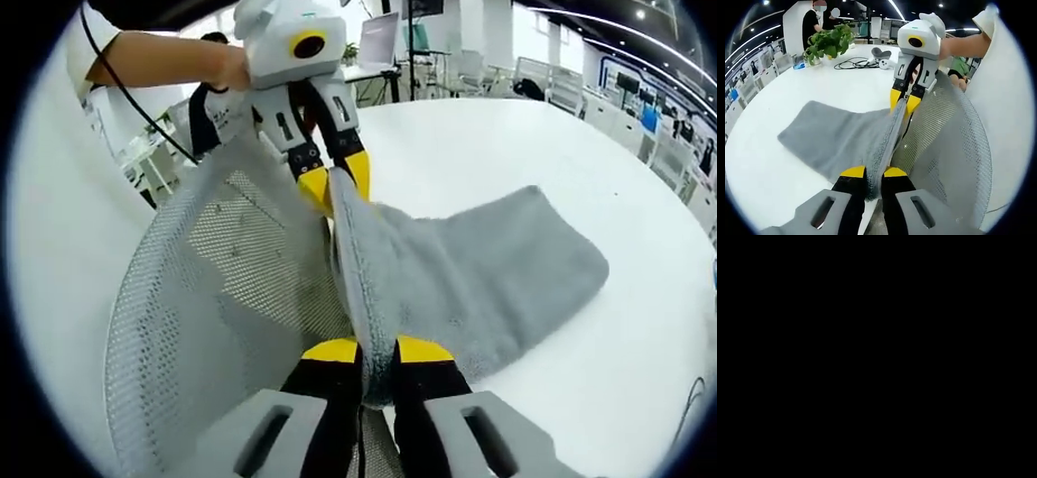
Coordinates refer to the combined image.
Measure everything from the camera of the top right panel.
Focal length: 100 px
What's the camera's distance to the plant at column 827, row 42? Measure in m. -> 0.472
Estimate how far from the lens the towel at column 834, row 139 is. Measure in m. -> 0.230
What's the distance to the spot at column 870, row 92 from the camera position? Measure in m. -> 0.390
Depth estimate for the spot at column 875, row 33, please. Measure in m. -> 4.484
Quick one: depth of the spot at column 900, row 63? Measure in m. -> 0.174
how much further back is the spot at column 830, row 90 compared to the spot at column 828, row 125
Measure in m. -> 0.137
